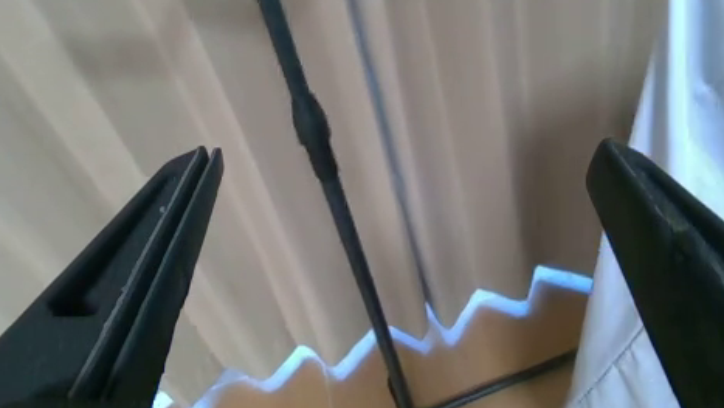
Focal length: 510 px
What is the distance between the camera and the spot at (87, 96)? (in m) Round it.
0.68 metres.
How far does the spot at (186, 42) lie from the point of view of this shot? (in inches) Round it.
25 inches.
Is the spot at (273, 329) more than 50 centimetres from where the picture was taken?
Yes.
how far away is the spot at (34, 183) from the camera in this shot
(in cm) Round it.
75 centimetres.
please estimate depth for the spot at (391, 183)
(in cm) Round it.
85 centimetres.
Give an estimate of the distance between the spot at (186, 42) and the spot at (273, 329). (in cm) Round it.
65 centimetres.
